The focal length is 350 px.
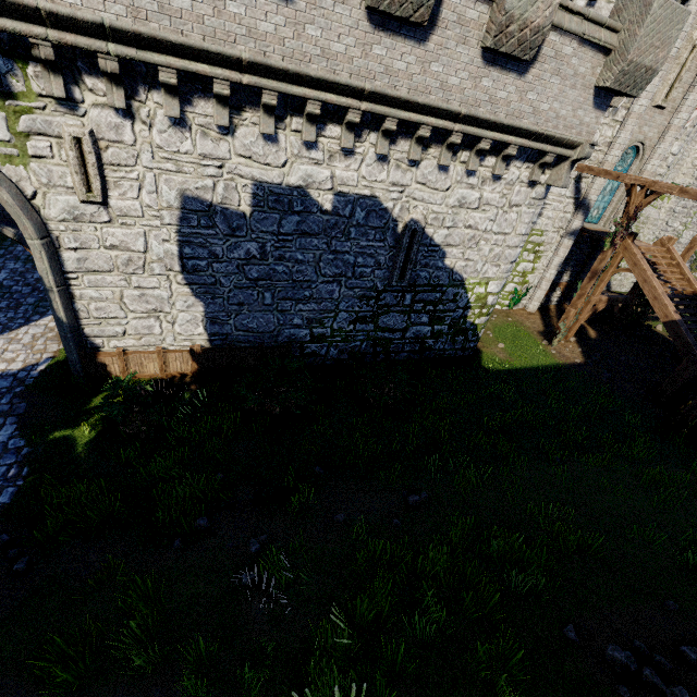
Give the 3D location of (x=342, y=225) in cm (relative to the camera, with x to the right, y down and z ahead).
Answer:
(-18, -361, 1026)

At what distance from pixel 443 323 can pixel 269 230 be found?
775 cm

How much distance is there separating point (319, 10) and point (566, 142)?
7944mm

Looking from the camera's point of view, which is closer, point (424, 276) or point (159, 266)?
point (159, 266)

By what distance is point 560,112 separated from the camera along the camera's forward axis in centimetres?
986

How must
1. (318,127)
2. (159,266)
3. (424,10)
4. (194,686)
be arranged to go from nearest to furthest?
(194,686) < (424,10) < (318,127) < (159,266)

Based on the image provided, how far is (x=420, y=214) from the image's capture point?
10773 millimetres

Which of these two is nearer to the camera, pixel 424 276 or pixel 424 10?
pixel 424 10

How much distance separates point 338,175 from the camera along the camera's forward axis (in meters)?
9.40

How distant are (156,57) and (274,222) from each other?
3.96 m

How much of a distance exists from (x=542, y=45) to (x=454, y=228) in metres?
4.76

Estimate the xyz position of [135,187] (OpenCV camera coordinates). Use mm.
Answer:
(-4945, -3731, 8094)

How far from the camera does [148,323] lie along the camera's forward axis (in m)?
10.1

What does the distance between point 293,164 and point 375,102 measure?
2.43 m

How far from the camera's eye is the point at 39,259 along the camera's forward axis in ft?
26.7

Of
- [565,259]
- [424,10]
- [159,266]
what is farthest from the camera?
[565,259]

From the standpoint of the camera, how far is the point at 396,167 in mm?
9766

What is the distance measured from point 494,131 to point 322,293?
6.71 metres

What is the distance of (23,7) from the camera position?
575 centimetres

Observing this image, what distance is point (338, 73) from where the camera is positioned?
7.68 meters

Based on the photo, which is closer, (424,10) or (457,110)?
(424,10)

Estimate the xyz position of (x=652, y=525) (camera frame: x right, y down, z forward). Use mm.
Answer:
(7322, 4257, 8383)

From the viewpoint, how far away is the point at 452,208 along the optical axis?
11078 millimetres
